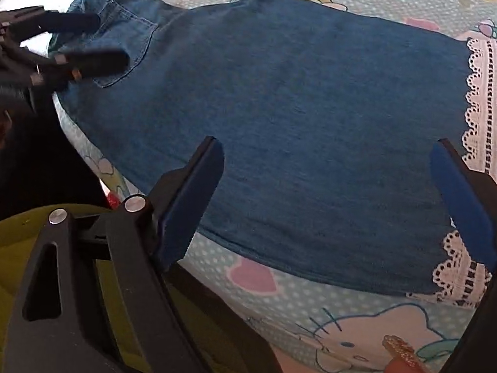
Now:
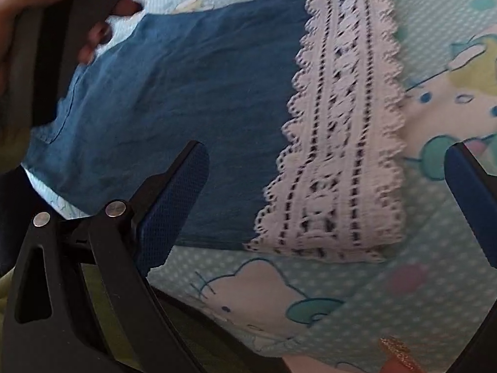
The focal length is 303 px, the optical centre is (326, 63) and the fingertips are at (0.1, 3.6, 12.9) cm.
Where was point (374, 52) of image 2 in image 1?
out of view
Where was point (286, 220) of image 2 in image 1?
[469, 277]
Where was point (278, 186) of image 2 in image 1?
[457, 241]
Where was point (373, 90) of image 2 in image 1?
out of view
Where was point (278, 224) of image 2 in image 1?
[460, 280]
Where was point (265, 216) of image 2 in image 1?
[445, 269]
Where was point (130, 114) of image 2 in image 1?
[253, 109]
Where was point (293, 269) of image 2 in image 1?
[438, 315]
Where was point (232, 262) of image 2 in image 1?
[378, 305]
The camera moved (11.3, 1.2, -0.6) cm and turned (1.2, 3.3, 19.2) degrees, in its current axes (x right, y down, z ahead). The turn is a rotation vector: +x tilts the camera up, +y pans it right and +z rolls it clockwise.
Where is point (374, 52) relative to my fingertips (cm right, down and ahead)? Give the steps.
In image 1: out of view, so can't triangulate
Estimated depth ≈ 18.4 cm
Right of the camera = (x − centre x) × depth ÷ focal length = (374 − 326) × 18.4 ÷ 303 = 2.9 cm
Down from the camera = (y − centre y) × depth ÷ focal length = (52 − 63) × 18.4 ÷ 303 = -0.7 cm
Offset = (right, down, depth) − fingertips = (2.9, -0.7, 18.4) − (0.1, 3.6, 12.9) = (2.8, -4.3, 5.5) cm
Between the fingers? no
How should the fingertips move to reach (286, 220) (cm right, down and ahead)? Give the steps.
In image 1: (469, 277)
Lens distortion: too large to triangulate
Estimated depth ≈ 11.9 cm
Right of the camera ≈ -1.8 cm
Down from the camera ≈ 6.9 cm
Offset = (right, down, depth) − fingertips = (-1.8, 6.9, 11.9) − (0.1, 3.6, 12.9) = (-1.9, 3.3, -1.0) cm
Between the fingers? no
